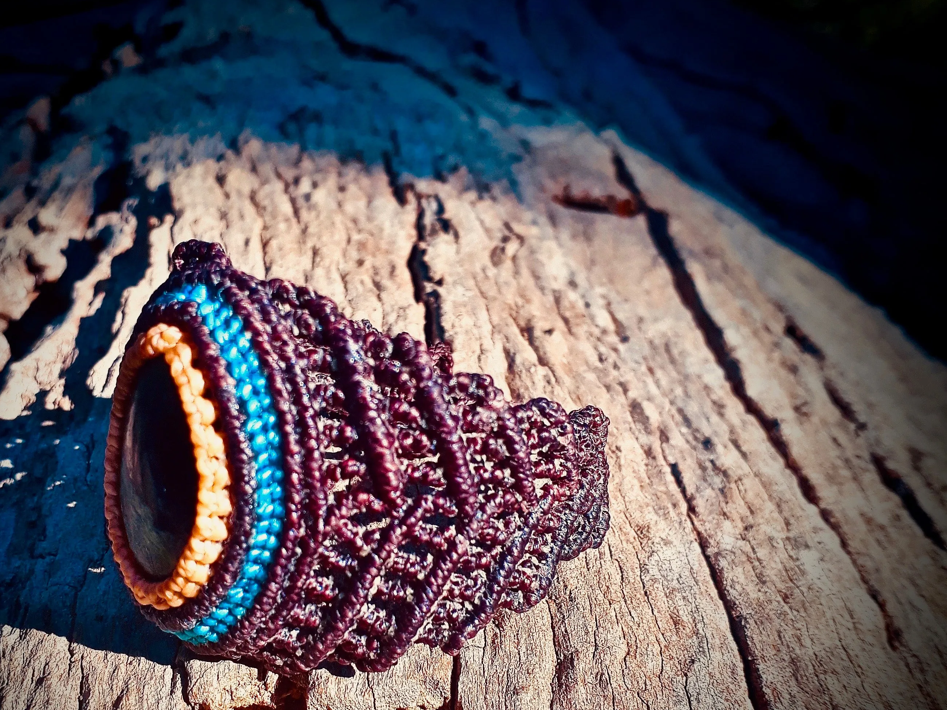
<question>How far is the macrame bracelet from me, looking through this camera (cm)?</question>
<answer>11.3</answer>
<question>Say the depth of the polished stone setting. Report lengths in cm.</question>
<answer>11.9</answer>
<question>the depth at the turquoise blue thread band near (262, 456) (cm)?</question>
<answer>11.1</answer>
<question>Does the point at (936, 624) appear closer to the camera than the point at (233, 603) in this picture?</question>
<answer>no</answer>
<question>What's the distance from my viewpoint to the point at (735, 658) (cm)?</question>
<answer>14.0</answer>
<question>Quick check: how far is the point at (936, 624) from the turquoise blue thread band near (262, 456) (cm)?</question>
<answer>11.6</answer>
